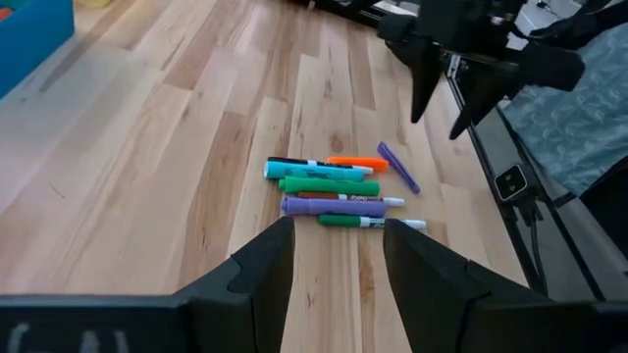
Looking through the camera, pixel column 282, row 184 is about 349 mm away.
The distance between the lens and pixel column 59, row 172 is 288 mm.
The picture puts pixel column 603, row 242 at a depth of 1978 mm.
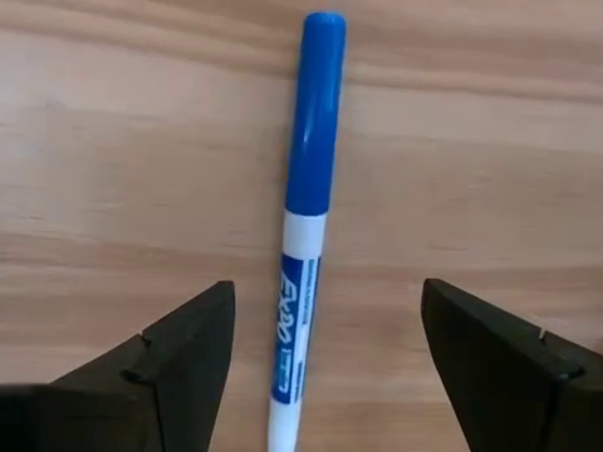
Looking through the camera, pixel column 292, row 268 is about 115 mm away.
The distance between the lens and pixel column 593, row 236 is 129 mm.
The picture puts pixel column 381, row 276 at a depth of 128 mm.
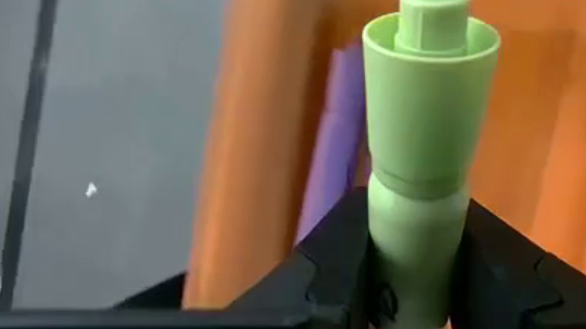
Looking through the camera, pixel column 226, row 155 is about 164 mm away.
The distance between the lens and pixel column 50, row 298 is 1596 mm.
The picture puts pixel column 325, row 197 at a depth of 187 mm.
